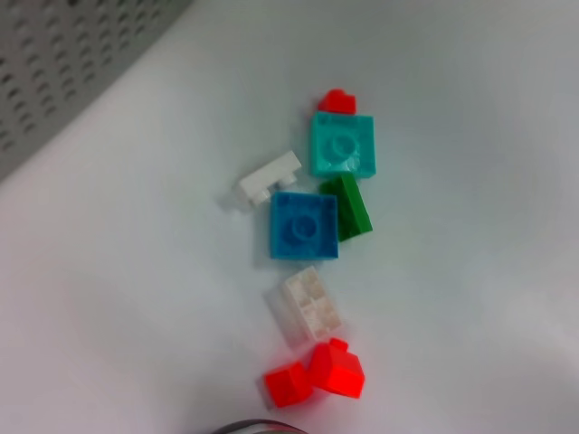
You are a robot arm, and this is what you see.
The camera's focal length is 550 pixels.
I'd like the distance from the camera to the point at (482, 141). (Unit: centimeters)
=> 31.1 cm.
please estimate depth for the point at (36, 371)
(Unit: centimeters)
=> 22.7 cm.
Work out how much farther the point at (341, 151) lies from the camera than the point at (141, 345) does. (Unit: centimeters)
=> 4.0 cm.
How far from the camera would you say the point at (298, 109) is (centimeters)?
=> 28.5 cm.
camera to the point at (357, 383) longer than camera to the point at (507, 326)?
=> No.
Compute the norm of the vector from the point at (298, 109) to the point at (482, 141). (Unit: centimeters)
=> 10.8 cm.
